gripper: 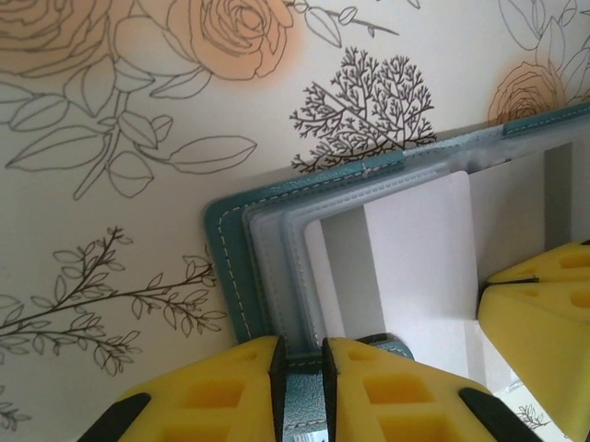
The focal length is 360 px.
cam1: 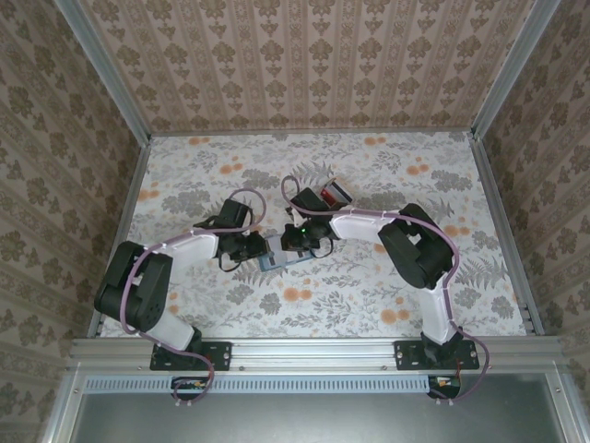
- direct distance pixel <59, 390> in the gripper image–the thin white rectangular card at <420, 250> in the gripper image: 10 centimetres
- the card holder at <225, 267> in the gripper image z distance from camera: 9 centimetres
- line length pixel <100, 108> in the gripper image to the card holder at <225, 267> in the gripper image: 4 centimetres
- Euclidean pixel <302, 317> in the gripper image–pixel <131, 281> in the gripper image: 4 centimetres
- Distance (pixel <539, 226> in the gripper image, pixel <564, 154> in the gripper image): 3 centimetres
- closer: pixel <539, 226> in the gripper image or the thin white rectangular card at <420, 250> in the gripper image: the thin white rectangular card at <420, 250> in the gripper image
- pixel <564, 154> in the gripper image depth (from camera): 12 centimetres
